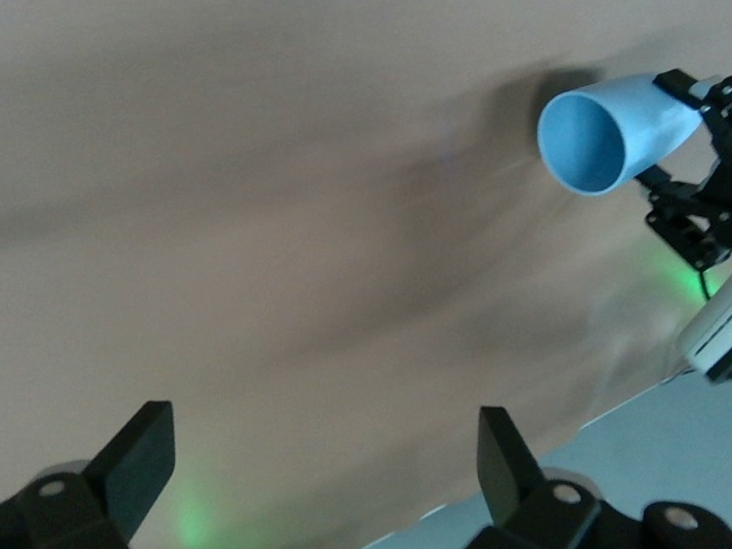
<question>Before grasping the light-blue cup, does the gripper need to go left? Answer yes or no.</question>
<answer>no</answer>
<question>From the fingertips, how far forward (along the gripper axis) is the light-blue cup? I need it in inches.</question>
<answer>about 10.1 inches</answer>
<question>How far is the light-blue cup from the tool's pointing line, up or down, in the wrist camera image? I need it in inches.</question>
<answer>up: 4.9 inches</answer>
